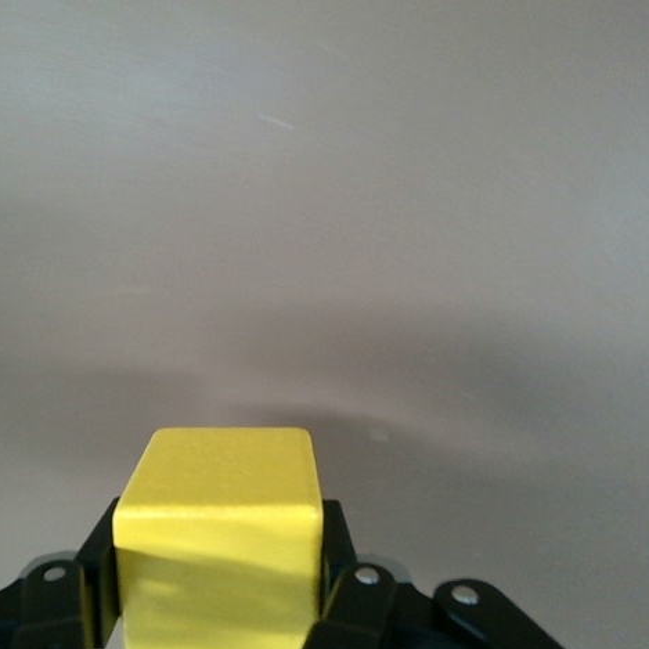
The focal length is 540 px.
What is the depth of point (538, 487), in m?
0.25
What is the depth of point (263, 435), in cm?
16.7
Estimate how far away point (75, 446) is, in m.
0.27
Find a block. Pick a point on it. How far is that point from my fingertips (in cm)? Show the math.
Where the fingertips would meet: pixel (229, 529), depth ≈ 16.4 cm
Block: pixel (220, 508), depth ≈ 12.4 cm
Forward = object depth − fingertip depth = 12.4 − 16.4 = -4.0 cm
Right of the fingertips ≈ 0.1 cm
Down from the fingertips ≈ -1.9 cm
Straight-line distance = √(forward² + right² + down²) = √((-4.0)² + 0.1² + (-1.9)²) = 4.4 cm
